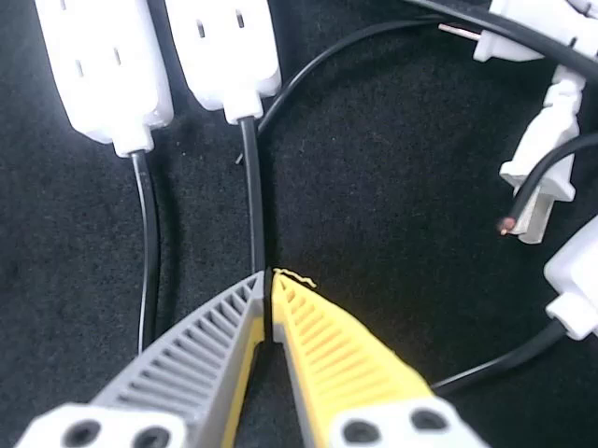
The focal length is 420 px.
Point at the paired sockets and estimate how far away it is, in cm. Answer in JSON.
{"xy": [228, 47], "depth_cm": 12.4}
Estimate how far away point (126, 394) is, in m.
0.081
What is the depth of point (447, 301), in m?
0.133
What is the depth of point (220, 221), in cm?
13.9
